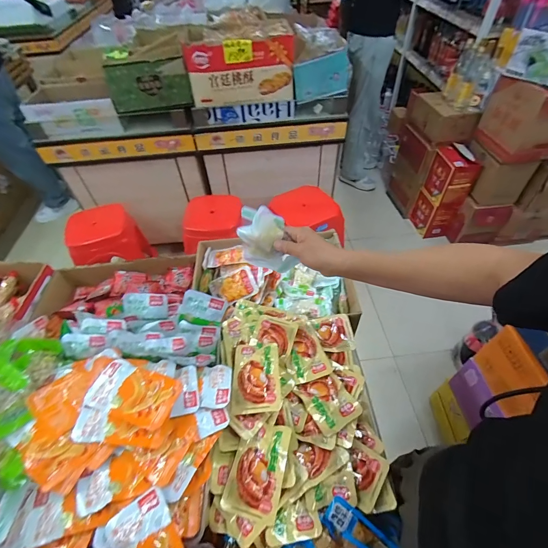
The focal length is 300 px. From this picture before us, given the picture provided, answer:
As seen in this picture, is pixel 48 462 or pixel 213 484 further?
pixel 213 484

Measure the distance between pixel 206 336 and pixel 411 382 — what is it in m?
1.284

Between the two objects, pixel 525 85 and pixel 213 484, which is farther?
pixel 525 85

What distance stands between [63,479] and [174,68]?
128.6 centimetres

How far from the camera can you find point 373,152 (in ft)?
8.447

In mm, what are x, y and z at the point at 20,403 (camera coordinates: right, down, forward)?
(-323, 165, 385)

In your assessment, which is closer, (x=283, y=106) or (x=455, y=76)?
(x=283, y=106)

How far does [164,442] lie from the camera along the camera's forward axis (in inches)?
15.22

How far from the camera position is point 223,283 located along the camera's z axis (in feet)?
2.257

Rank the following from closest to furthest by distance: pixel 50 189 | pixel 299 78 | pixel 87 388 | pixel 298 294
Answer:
pixel 87 388
pixel 298 294
pixel 299 78
pixel 50 189

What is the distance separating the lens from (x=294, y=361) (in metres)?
0.518

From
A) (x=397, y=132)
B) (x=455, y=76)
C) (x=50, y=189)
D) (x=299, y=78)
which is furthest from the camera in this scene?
(x=397, y=132)

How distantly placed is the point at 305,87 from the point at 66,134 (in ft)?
3.363

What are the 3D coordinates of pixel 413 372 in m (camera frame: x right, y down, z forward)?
(0.664, 0.467, 1.433)

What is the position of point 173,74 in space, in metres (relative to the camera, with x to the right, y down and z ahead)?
(-0.386, -0.764, 1.153)

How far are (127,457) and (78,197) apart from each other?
1.532 meters

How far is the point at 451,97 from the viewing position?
1.606 m

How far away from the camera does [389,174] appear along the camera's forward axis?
2.042 meters

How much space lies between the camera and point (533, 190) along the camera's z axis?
1.628m

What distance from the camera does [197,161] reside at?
143.5 cm

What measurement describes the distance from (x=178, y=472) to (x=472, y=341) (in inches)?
51.26

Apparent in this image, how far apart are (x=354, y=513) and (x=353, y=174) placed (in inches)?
87.43

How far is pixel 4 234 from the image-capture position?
217.8 centimetres
